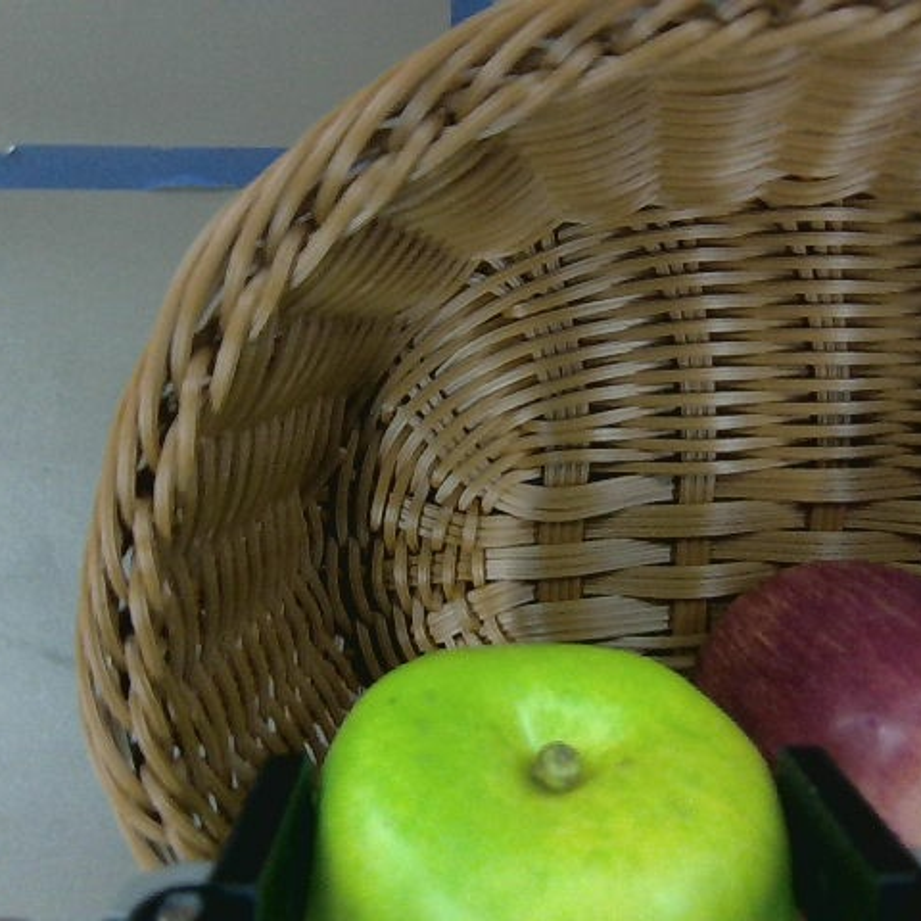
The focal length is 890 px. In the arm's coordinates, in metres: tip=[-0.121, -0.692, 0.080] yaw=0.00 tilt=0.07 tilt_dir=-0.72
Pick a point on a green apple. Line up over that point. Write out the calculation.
Green apple: at (553, 781)
Where the gripper would land: (507, 645)
Gap right in the image ≈ -0.001 m
Gap up in the image ≈ 0.014 m (measured in the arm's xy plane; from this camera angle, the point appears below the landing spot)
Image right, in the arm's axes = (cos(yaw), sin(yaw)) = (cos(0.00), sin(0.00)) = (1.000, 0.000)
Image up, in the arm's axes = (-sin(yaw), cos(yaw)) = (0.000, 1.000)
Move = gap right × image right + gap up × image up = -0.001 × (1.000, 0.000) + 0.014 × (0.000, 1.000) = (-0.001, 0.014) m
New position = tip + move = (-0.121, -0.692) + (-0.001, 0.014) = (-0.122, -0.678) m
Length of the move = √((-0.001)² + 0.014²) = 0.014 m
Lined up before moving (within 0.02 m)? 0.014 < 0.02, so yes
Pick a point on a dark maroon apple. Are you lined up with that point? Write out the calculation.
Dark maroon apple: at (856, 661)
Where the gripper would land: (507, 645)
Gap right in the image ≈ 0.066 m
Gap up in the image ≈ 0.013 m
Image right, in the arm's axes = (cos(yaw), sin(yaw)) = (cos(0.00), sin(0.00)) = (1.000, 0.000)
Image up, in the arm's axes = (-sin(yaw), cos(yaw)) = (0.000, 1.000)
Move = gap right × image right + gap up × image up = 0.066 × (1.000, 0.000) + 0.013 × (0.000, 1.000) = (0.066, 0.013) m
New position = tip + move = (-0.121, -0.692) + (0.066, 0.013) = (-0.055, -0.679) m
Length of the move = √(0.066² + 0.013²) = 0.067 m
Lined up (within 0.02 m)? 0.067 ≥ 0.02, so no
